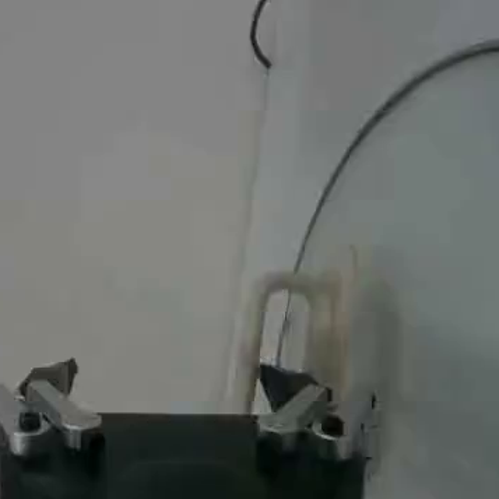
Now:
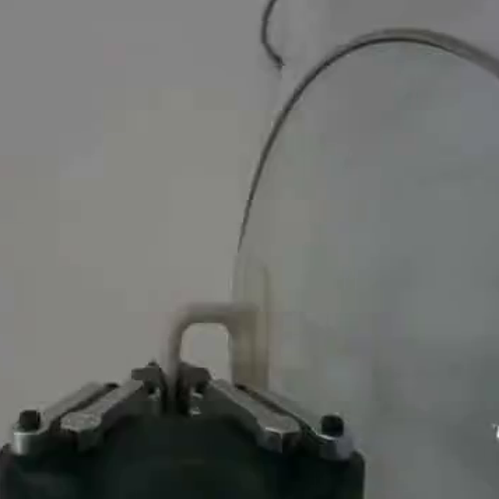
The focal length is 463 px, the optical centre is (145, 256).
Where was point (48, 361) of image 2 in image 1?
[23, 355]
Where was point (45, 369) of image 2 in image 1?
[21, 363]
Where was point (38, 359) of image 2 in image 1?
[14, 354]
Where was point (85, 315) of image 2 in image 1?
[61, 311]
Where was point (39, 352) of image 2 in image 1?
[15, 347]
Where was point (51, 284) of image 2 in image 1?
[27, 280]
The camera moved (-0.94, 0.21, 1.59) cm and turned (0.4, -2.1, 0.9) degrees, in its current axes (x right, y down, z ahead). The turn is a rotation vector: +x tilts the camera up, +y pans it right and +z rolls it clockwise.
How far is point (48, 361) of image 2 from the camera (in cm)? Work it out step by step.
Same point in image 1: (23, 355)
Lens distortion: small
Corrected for the turn = (23, 355) rotated by (-0.4, 2.1, -0.9) degrees = (42, 359)
Disparity in x = 42 − 48 = -6 px, too small to triangulate
Depth ≈ 54.4 cm
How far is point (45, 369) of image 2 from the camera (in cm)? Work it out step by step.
Same point in image 1: (21, 363)
Lens distortion: small
Corrected for the turn = (21, 363) rotated by (-0.4, 2.1, -0.9) degrees = (41, 367)
Disparity in x = 41 − 45 = -4 px, too small to triangulate
Depth ≈ 54.4 cm
